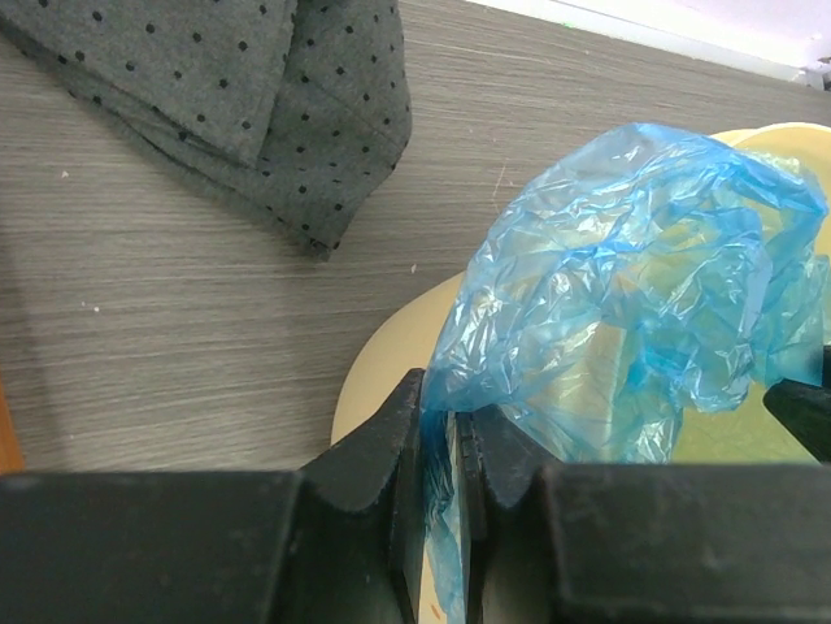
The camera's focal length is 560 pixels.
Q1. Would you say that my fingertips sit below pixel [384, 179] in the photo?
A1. Yes.

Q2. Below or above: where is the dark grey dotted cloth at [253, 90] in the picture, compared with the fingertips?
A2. The dark grey dotted cloth at [253, 90] appears above the fingertips in the picture.

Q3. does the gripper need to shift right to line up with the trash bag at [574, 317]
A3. Yes.

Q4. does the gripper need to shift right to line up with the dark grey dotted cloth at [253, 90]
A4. No.

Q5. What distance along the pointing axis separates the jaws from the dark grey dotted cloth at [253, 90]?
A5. Roughly 18.6 centimeters ahead of the tips.

